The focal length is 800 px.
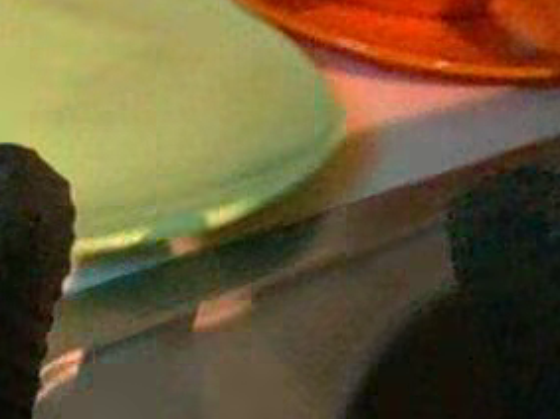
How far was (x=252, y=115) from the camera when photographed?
0.252 metres

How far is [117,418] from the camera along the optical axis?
0.525 ft

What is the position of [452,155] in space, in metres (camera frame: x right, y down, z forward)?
(0.057, -0.019, 0.267)

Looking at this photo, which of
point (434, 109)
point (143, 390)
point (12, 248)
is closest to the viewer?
point (12, 248)

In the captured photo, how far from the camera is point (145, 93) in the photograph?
0.266 m

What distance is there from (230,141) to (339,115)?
1.40 inches

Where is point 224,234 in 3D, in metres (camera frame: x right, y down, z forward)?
(-0.015, 0.006, 0.210)

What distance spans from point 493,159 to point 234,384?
0.449 ft

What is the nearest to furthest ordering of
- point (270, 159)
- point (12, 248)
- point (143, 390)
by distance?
point (12, 248)
point (143, 390)
point (270, 159)

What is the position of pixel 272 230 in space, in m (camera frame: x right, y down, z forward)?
(-0.003, 0.005, 0.215)

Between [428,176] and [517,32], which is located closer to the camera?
[428,176]

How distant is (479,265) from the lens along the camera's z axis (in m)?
0.100

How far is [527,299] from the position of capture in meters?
0.088

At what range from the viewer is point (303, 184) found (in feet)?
0.777

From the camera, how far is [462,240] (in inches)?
4.12

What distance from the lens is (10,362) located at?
0.077 metres

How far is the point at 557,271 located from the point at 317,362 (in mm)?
105

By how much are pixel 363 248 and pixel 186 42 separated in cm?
12.1

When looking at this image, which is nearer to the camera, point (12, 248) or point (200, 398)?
point (12, 248)

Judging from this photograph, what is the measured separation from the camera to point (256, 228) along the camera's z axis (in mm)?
214

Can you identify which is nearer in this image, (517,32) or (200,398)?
(200,398)
